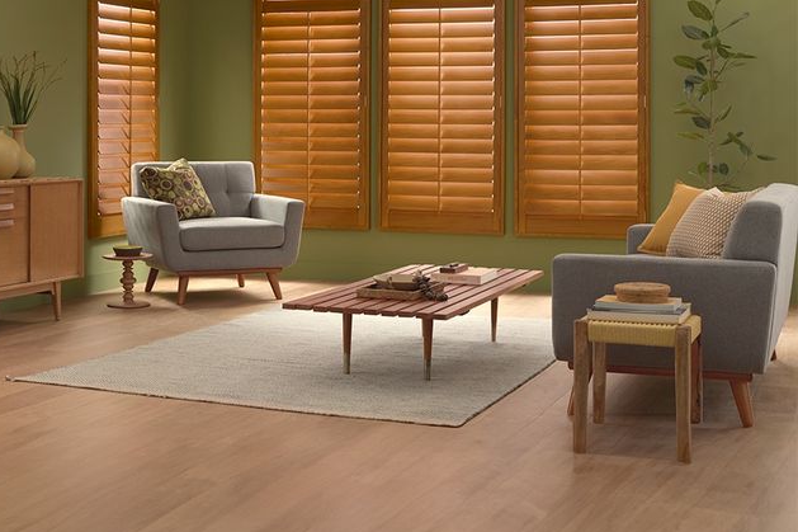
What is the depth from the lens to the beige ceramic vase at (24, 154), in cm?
698.8
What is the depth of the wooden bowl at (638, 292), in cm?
420.7
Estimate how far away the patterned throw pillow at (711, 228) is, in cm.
498.8
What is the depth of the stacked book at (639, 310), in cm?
417.6
